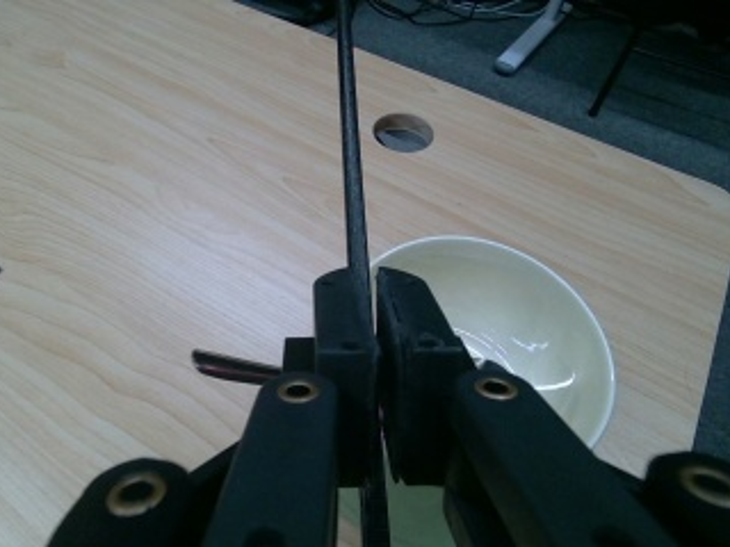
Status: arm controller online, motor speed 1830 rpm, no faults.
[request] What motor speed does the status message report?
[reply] 1830 rpm
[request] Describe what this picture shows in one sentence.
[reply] A black gripper is in front of a cream bowl on a light wood-grain table, with a long thin dark object between its jaws and a dark carpet beyond.
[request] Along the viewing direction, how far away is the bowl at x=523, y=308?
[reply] Around 264 mm.
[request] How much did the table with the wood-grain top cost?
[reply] Can't tell from the photo
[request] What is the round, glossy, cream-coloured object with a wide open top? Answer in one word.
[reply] Bowl
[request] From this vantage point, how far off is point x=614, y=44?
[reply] 1718 mm, roughly.
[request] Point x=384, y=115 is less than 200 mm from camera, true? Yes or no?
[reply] No
